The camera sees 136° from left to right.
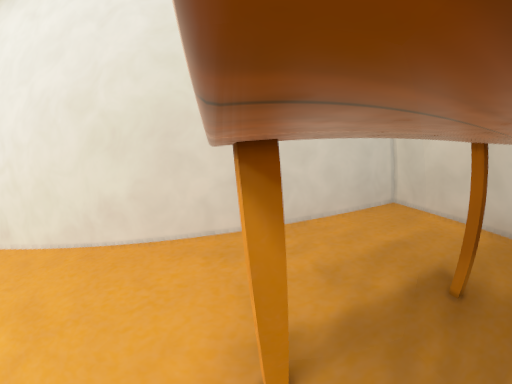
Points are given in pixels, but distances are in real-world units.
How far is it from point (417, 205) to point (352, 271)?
1388mm

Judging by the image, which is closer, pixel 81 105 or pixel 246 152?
pixel 246 152

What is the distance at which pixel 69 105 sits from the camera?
1.32 meters

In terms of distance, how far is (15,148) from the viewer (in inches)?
47.32

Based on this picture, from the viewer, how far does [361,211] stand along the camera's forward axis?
1970 mm

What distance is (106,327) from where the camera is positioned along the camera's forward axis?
0.65 meters

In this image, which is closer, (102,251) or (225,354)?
(225,354)

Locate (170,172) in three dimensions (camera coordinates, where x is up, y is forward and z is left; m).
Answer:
(0.155, 1.622, 0.679)

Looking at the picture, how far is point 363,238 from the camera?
1.37 meters

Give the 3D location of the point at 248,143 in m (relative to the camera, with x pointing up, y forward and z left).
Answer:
(0.067, 0.295, 0.010)

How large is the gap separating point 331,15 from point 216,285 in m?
1.14

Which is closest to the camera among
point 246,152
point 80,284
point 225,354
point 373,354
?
point 246,152

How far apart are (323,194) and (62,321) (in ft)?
6.94

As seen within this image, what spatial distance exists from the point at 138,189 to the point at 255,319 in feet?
5.17

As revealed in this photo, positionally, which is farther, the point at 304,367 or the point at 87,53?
the point at 87,53

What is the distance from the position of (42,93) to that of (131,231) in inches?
67.20

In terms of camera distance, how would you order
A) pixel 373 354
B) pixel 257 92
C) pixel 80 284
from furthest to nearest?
pixel 80 284 → pixel 373 354 → pixel 257 92

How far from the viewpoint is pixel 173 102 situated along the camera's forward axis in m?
1.54

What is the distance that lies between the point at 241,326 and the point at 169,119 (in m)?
1.51

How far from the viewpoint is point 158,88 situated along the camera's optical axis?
4.891 ft

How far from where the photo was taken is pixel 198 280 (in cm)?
107.8

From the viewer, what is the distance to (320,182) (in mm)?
1890

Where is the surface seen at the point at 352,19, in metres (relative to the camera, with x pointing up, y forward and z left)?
(0.025, 0.022, -0.014)
